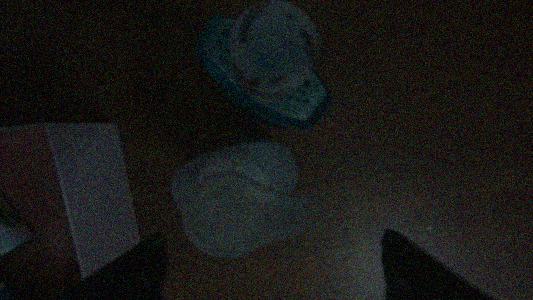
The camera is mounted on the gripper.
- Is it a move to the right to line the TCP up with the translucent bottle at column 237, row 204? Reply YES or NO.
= NO
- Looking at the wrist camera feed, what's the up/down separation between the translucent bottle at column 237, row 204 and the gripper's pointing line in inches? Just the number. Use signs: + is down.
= -0.2
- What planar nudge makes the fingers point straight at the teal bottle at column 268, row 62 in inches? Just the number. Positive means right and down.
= +0.1, -2.4
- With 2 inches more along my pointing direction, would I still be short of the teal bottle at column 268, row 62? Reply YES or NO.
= NO
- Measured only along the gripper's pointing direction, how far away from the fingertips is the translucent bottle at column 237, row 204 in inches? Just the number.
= 0.7
